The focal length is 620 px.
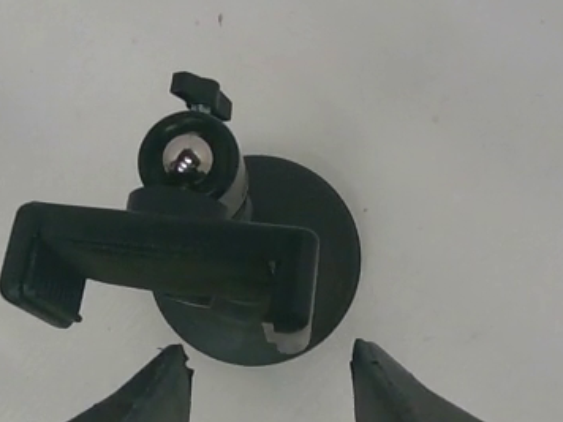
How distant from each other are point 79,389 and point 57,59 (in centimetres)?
19.1

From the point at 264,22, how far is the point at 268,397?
21.2cm

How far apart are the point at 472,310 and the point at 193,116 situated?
0.21 meters

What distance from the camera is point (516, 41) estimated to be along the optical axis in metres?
0.36

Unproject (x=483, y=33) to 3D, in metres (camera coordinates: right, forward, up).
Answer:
(0.114, 0.362, 0.099)

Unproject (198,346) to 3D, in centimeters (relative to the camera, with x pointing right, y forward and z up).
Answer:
(-4.4, 31.9, -7.2)

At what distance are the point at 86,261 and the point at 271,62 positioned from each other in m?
0.23

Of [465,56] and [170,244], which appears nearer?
[170,244]

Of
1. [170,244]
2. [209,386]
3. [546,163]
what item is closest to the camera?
[170,244]

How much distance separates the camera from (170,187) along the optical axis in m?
0.16

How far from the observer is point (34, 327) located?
331 mm

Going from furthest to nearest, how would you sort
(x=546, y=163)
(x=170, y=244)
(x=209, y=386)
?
1. (x=546, y=163)
2. (x=209, y=386)
3. (x=170, y=244)

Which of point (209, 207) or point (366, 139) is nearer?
point (209, 207)

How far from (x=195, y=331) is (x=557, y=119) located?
0.23 m

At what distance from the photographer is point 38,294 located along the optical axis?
0.15 m

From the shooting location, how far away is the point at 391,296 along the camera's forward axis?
0.33 meters

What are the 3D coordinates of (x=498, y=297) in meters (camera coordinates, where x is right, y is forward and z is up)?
(0.116, 0.325, -0.046)

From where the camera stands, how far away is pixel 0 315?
33.4cm

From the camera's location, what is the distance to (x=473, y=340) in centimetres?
32.0

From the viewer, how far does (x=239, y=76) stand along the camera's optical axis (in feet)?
1.19

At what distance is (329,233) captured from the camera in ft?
1.07

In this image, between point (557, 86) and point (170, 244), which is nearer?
point (170, 244)

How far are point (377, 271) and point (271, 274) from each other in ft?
0.65
